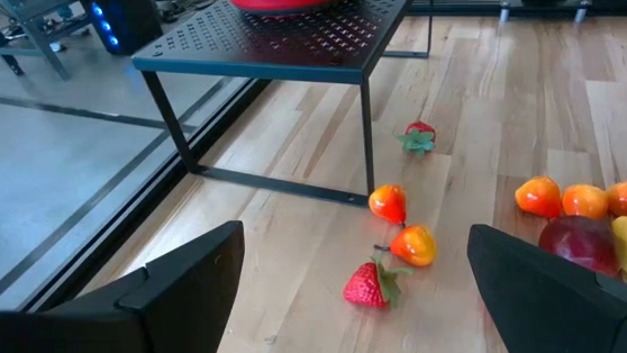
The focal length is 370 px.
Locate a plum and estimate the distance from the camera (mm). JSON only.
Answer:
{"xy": [578, 244], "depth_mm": 230}

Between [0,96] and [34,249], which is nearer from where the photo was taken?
[34,249]

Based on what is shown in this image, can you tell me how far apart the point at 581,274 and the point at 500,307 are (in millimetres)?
24

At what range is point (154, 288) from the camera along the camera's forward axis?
0.067 meters

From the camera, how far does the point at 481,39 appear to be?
0.550 m

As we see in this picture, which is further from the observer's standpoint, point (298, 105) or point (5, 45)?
point (5, 45)

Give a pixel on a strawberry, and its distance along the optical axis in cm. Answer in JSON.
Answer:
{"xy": [366, 286], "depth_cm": 25.1}

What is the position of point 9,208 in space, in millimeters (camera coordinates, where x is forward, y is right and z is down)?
(1796, -1471, 156)

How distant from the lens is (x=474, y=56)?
51.5 cm

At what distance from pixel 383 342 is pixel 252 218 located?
0.167m

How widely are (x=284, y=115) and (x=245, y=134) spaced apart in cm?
5.7

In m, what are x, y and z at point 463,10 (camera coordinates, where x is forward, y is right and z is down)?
(0.627, 0.262, -0.290)

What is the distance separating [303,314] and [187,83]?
2637 millimetres

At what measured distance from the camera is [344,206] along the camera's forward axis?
0.343 m

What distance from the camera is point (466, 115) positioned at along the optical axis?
0.417 metres

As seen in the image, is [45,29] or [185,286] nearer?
[185,286]

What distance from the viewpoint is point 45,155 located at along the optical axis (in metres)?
2.107

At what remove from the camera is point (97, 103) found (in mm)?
2502

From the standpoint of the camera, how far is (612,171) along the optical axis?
31.9 centimetres
